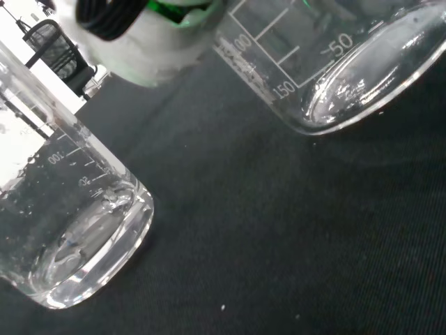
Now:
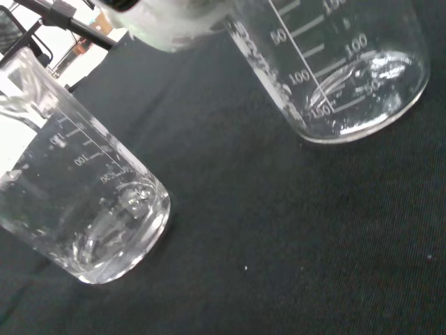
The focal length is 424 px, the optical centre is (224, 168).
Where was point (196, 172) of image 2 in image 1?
[189, 178]
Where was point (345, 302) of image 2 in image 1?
out of view
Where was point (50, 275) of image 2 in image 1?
[16, 293]
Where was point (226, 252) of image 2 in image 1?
[203, 282]
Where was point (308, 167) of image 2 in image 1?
[321, 172]
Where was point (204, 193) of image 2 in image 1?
[192, 203]
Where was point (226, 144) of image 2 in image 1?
[227, 144]
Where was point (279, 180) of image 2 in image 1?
[282, 189]
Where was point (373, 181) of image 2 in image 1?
[411, 192]
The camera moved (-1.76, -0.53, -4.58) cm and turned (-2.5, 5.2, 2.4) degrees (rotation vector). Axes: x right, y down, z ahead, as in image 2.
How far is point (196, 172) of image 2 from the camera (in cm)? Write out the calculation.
Match in image 1: (189, 178)
Lens distortion: small
Without the rotation = (189, 178) rotated by (2.5, -5.2, -2.4) degrees = (150, 162)
Disparity in x = 150 - 196 = -46 px
Pixels from centre = 150 - 224 = -74 px
Depth = (focal length * move right - pixels from centre * move ahead) / disparity = (424 * (-1.76) - (-74) * (-4.58)) / (-46) = (-746.24 - 338.92) / (-46) = -1085.16 / (-46) = 23.6 cm
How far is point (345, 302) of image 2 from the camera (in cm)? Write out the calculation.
Match in image 1: out of view, so can't triangulate
Estimated depth ≈ 13.0 cm
